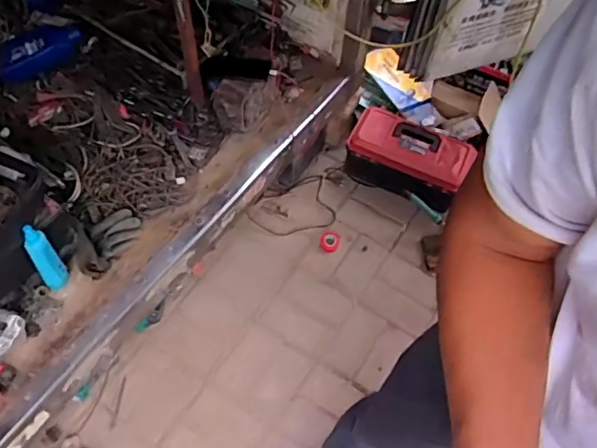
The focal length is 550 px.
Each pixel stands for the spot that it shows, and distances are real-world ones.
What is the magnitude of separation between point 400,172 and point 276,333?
60.4 centimetres

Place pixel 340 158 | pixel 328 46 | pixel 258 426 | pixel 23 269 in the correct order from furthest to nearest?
pixel 340 158, pixel 328 46, pixel 258 426, pixel 23 269

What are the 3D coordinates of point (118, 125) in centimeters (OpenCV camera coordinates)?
(-46.0, -25.0, 140.0)

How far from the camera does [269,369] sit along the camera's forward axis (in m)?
1.39

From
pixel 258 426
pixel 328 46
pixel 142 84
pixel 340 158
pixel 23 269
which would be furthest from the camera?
pixel 340 158

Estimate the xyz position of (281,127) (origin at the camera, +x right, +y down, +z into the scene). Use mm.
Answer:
(-45, -264, 1496)

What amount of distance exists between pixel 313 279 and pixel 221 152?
1.451 ft

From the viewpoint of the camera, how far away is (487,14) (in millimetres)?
1444

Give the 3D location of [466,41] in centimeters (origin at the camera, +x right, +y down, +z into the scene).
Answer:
(45.7, -49.6, 149.6)

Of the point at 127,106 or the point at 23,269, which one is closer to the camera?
the point at 23,269

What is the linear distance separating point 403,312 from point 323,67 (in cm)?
77.4

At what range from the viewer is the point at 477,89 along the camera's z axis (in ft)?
6.51

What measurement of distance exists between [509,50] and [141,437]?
1.45 metres

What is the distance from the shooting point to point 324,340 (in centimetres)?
145.7

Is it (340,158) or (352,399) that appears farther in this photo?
(340,158)

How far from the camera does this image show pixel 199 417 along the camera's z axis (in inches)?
51.86

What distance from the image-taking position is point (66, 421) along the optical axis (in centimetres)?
132.0

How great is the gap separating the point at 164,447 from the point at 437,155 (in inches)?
42.84

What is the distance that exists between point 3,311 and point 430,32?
1.18 m

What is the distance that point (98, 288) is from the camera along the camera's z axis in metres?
1.16

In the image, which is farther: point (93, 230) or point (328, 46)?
point (328, 46)

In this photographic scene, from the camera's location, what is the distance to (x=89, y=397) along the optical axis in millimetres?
1349

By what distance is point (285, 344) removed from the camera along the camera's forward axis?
142.9 cm
